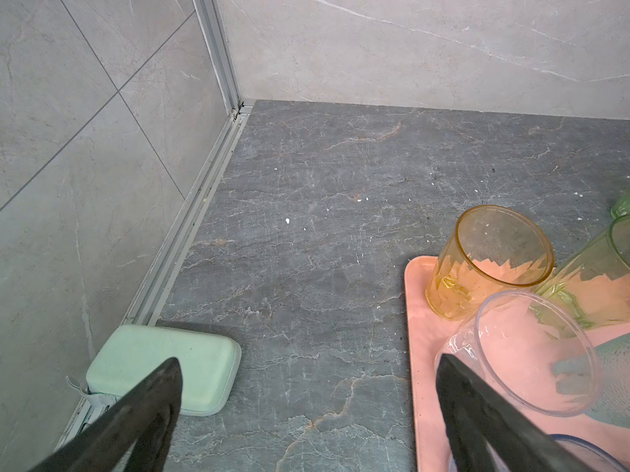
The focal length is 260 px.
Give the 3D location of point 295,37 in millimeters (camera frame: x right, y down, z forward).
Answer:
(-41, -390, 539)

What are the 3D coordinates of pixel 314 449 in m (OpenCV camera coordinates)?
(-0.001, 0.214, 0.294)

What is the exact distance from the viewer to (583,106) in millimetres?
561

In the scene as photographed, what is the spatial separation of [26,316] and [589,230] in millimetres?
761

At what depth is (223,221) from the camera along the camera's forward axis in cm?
45.1

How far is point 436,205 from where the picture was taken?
452 mm

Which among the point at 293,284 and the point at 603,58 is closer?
the point at 293,284

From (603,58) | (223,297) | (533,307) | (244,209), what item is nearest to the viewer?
(533,307)

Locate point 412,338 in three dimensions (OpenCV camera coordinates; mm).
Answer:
(123, 120, 342)

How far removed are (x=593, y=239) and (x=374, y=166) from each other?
12.28 inches

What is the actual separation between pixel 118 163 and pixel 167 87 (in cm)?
16.5

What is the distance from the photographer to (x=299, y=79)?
0.603 m

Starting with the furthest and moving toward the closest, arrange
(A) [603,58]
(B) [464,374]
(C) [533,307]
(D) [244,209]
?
(A) [603,58] > (D) [244,209] > (C) [533,307] > (B) [464,374]

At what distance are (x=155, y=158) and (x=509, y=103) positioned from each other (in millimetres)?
726

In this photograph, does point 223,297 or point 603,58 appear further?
point 603,58

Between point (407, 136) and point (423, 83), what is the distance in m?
0.132

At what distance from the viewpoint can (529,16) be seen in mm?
460

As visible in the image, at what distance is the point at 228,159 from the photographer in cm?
52.8

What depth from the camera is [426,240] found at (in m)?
0.417

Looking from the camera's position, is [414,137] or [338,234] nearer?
[338,234]

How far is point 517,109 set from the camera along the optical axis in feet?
1.917

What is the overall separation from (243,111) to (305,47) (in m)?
0.199

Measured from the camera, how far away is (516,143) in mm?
521
